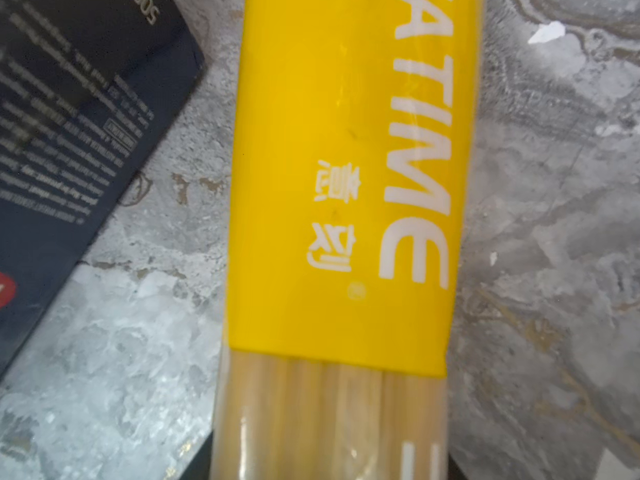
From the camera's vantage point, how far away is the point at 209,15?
14.0 centimetres

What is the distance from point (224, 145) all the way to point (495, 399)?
116mm

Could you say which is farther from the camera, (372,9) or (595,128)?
(595,128)

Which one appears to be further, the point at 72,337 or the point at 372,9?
the point at 72,337

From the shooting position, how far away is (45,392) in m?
0.111

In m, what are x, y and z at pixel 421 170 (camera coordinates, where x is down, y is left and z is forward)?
(-0.013, -0.021, 0.072)

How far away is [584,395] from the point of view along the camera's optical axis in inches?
3.84

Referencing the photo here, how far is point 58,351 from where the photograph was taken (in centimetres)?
11.4

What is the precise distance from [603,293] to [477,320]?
3.7 cm

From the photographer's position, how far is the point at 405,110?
0.075m

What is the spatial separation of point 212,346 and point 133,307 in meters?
0.031

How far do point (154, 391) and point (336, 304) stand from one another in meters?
0.079

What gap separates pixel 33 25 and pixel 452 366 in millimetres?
132

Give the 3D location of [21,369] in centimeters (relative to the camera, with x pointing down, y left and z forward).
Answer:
(4.1, 10.1, 11.3)

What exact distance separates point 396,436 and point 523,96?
0.113m

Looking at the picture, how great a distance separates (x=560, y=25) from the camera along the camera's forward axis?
12.5 centimetres

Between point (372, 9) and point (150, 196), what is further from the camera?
point (150, 196)

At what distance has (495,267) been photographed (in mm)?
108

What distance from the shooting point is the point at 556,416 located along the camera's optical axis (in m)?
0.097

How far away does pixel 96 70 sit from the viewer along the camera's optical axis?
9.2 cm

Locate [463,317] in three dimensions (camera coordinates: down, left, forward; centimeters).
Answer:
(2.2, -4.3, 10.5)
